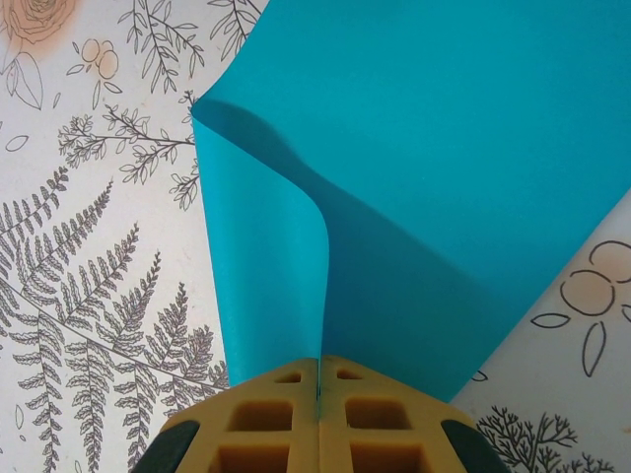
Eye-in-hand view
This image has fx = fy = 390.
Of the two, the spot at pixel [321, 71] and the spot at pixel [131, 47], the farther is the spot at pixel [131, 47].
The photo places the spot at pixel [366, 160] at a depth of 89 millimetres.
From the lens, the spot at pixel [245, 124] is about 103 millimetres away.
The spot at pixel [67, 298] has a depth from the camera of 131 millimetres.
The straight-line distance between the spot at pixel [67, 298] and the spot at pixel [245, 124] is 88 millimetres.
